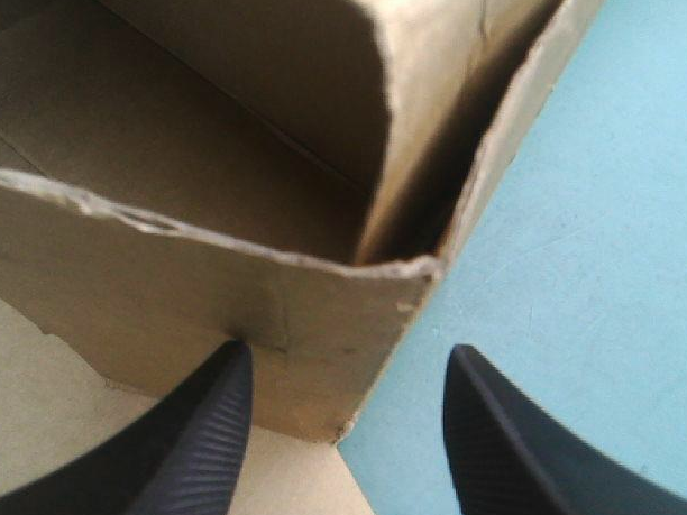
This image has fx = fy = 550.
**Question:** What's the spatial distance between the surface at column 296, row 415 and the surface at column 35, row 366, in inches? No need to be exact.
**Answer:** roughly 5 inches

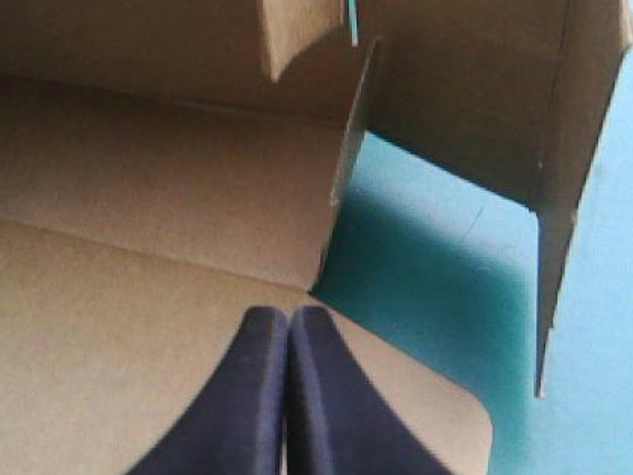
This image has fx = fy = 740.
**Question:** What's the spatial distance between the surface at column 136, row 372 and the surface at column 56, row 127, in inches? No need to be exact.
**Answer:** roughly 7 inches

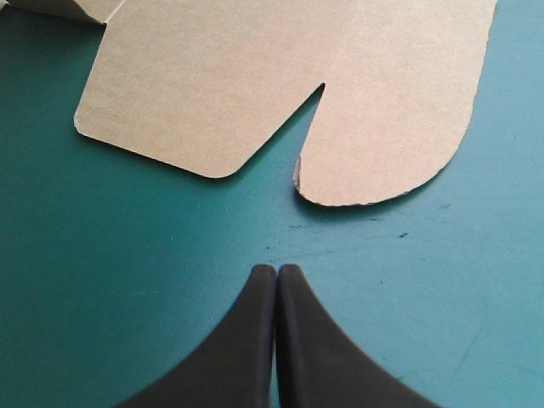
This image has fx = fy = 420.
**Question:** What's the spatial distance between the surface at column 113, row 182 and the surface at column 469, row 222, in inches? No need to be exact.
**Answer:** roughly 9 inches

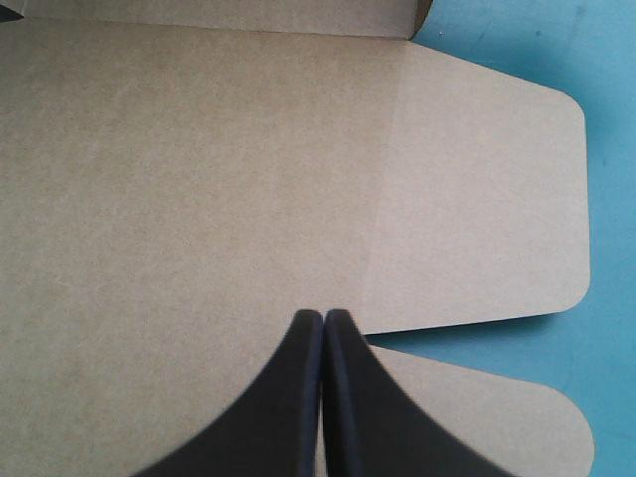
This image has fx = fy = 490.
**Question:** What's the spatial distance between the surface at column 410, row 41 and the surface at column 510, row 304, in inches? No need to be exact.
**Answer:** roughly 7 inches

